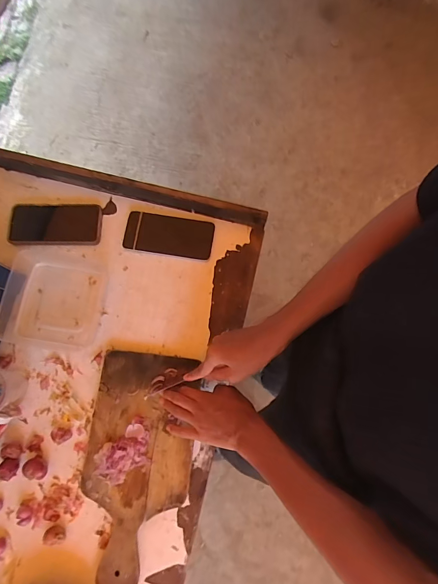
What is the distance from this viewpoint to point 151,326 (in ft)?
2.006

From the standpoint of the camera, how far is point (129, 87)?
1637mm

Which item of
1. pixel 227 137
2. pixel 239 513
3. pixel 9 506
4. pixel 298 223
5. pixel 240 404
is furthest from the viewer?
pixel 227 137

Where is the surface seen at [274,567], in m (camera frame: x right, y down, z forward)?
(0.188, 0.939, 1.181)

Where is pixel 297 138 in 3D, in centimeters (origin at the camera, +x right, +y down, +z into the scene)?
(37.0, -72.1, 162.9)

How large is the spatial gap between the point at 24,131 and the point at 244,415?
1.673 meters

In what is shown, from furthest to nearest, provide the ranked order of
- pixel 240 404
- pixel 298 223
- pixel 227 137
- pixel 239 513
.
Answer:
pixel 227 137, pixel 298 223, pixel 239 513, pixel 240 404

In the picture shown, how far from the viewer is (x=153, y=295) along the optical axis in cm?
62.6

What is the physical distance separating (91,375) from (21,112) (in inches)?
60.72

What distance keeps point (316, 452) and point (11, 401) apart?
1.624 ft

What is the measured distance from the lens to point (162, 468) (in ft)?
1.799

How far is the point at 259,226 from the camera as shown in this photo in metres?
0.646

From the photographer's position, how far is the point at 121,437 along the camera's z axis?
0.552 m

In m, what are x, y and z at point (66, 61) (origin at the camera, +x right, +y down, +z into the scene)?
(-0.736, -1.116, 1.674)

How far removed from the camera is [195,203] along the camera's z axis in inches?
25.53

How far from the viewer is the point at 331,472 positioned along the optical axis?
38.3cm

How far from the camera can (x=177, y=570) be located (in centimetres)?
53.4

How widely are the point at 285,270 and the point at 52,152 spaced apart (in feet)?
3.881

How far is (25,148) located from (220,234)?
54.82 inches

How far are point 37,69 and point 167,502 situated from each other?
195.4 centimetres

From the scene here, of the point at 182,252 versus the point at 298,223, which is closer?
the point at 182,252

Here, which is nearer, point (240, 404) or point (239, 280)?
point (240, 404)

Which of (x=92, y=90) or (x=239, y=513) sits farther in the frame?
(x=92, y=90)
